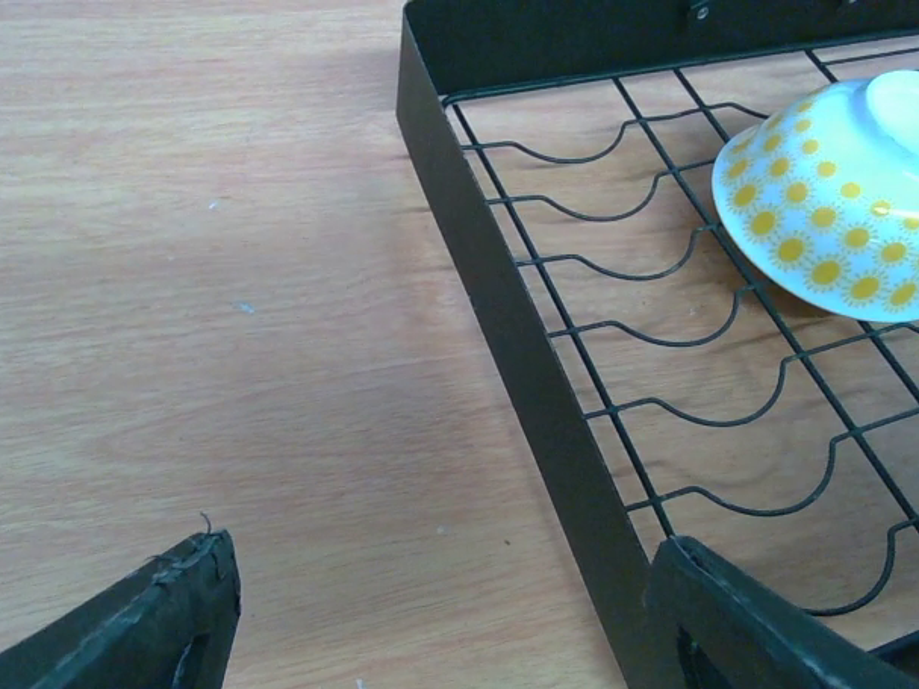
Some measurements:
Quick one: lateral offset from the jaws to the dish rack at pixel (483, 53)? right by 17 millimeters
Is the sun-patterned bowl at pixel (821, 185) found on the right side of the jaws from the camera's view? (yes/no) yes
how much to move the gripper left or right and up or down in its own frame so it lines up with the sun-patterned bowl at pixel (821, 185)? right by 150 millimeters, then up by 32 millimeters
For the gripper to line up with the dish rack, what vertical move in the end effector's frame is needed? up by 80 millimeters
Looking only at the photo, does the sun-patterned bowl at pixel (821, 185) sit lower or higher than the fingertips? higher
